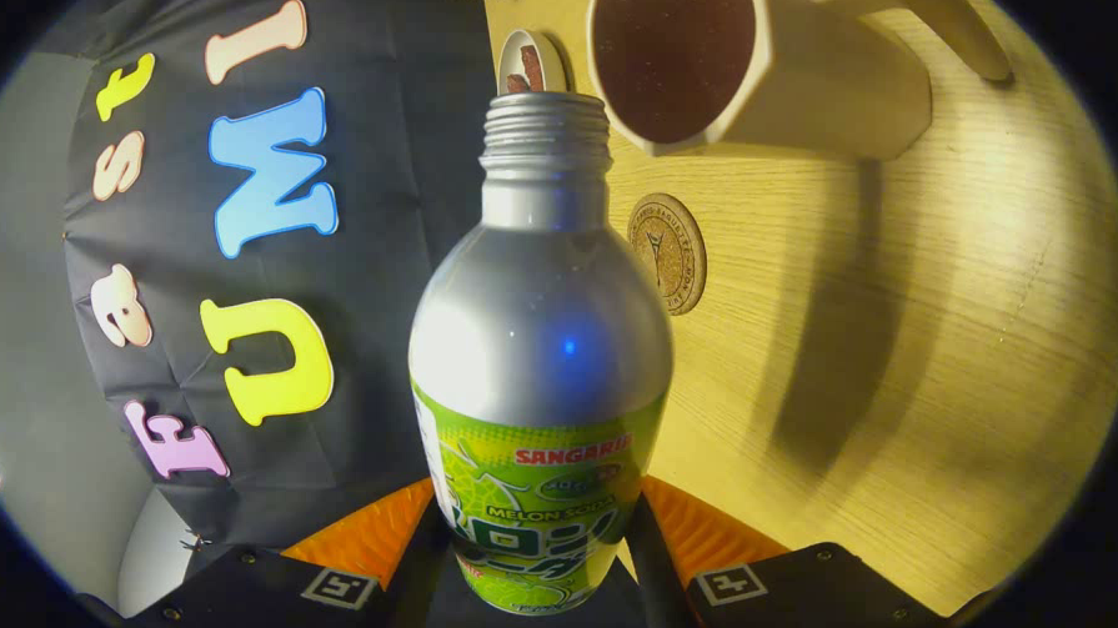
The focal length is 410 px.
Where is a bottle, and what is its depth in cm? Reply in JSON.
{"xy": [540, 335], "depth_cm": 7.7}
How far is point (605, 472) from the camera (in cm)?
9.0
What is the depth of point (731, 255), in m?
0.226
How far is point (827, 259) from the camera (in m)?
0.158
